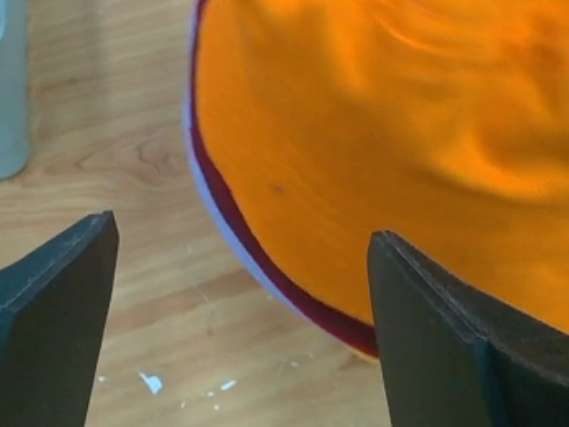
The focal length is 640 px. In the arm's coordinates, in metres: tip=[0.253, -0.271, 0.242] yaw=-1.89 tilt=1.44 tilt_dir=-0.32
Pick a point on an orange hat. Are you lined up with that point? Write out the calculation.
Orange hat: at (474, 38)
Where the gripper would land, going straight down: (242, 423)
Error right in the image ≈ 0.048 m
Error up in the image ≈ 0.030 m
Image right, in the arm's axes = (cos(yaw), sin(yaw)) = (cos(-1.89), sin(-1.89)) = (-0.314, -0.949)
Image up, in the arm's axes = (-sin(yaw), cos(yaw)) = (0.949, -0.314)
Move = error right · image right + error up · image up = 0.048 · (-0.314, -0.949) + 0.030 · (0.949, -0.314) = (0.013, -0.055) m
New position = tip + move = (0.253, -0.271) + (0.013, -0.055) = (0.266, -0.326) m
Distance to move = √(0.013² + (-0.055)²) = 0.057 m
Lined up (within 0.02 m)? 0.057 ≥ 0.02, so no
